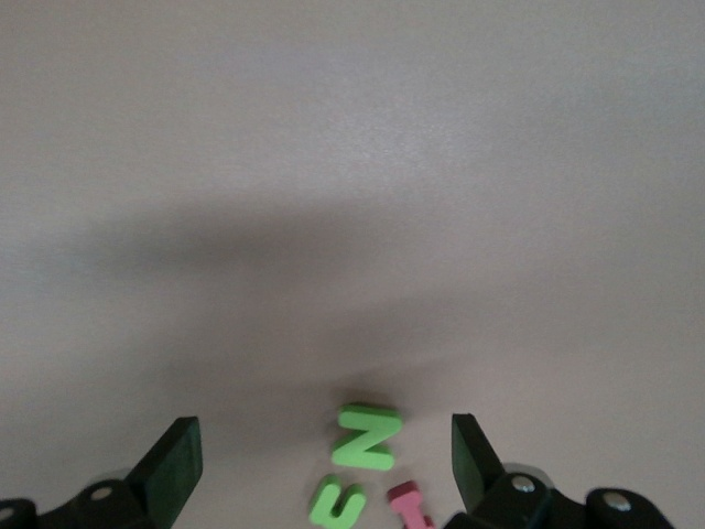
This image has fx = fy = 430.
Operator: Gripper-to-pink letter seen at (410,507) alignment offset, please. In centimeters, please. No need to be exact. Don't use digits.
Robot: right four centimetres / down seven centimetres
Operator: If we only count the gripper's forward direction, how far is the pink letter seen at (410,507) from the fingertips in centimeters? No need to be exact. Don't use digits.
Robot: five centimetres
